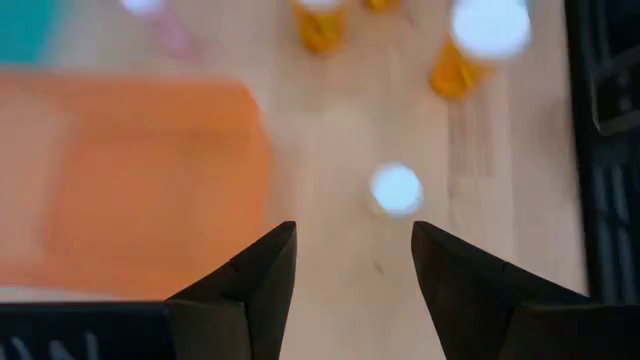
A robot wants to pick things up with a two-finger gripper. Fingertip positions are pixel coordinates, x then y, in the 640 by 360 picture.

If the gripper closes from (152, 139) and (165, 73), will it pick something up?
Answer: Yes

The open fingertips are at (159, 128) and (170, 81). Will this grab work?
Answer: Yes

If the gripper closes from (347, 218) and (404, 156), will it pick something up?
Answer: Yes

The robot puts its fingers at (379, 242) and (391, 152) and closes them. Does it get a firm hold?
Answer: Yes

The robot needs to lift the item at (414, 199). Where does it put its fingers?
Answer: [[362, 170], [414, 225]]

